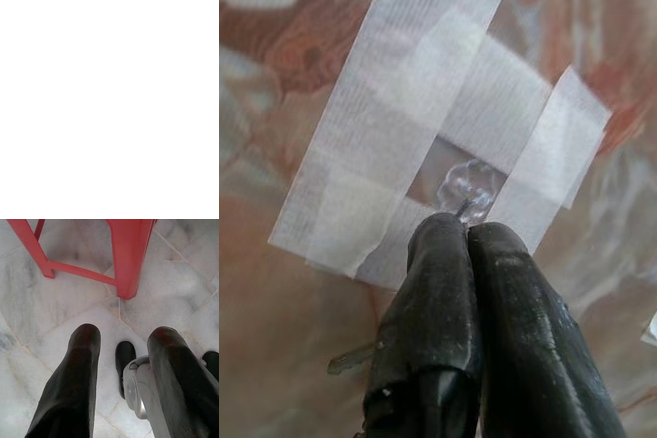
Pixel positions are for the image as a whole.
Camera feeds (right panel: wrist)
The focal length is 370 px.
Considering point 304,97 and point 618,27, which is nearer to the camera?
point 304,97

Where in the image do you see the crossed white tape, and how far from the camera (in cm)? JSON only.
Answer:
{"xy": [362, 155], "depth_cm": 11.0}

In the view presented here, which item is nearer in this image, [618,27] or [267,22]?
[267,22]

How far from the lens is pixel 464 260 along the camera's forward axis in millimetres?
71

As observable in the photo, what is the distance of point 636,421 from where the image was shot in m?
0.28

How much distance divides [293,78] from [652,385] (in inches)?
11.78

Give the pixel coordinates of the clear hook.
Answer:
(466,182)

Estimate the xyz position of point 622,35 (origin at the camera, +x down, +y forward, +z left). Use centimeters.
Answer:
(-6.5, 13.2, -6.6)

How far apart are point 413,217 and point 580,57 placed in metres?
0.08

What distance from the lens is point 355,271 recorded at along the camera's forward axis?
12.5cm

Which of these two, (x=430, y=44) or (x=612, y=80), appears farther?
(x=612, y=80)

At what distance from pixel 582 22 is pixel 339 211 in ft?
0.33

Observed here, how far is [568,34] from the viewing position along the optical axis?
0.404ft

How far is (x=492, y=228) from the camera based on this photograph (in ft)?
0.31

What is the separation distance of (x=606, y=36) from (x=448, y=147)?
69 mm

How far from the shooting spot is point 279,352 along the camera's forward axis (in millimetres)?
125

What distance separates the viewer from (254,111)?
0.308ft

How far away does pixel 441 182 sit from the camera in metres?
0.12

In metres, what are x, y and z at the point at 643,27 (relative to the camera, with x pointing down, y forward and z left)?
(-0.069, 0.135, -0.075)
